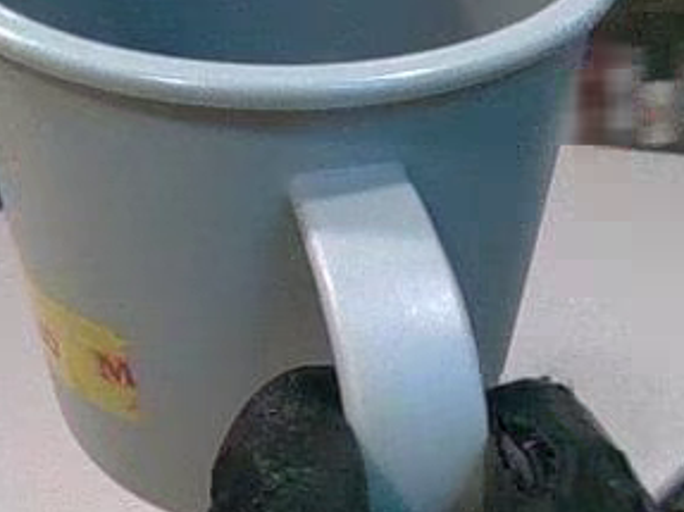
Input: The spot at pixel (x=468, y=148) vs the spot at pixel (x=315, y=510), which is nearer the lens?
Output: The spot at pixel (x=315, y=510)
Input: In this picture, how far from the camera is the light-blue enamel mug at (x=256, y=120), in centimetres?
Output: ~8.9cm
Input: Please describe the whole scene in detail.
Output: A pale grey-blue mug with a rounded rim and a broad handle stands on a white surface, with part of a yellow label bearing red lettering visible on its side. Two dark, rough-textured gripper fingers are positioned on either side of the handle. Some blurred objects appear in the background at the upper right.
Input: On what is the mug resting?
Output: A white surface
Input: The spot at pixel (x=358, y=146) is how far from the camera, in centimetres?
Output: ~9.2cm
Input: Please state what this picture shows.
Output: The picture shows a close view of a pale grey-blue mug with dark gripper fingers on either side of its handle.
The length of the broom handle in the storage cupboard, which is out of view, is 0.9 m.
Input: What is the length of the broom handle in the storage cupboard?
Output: The broom handle is 0.9 m long.
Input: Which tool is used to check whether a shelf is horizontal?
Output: A spirit level
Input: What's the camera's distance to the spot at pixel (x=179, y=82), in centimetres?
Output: ~8.6cm
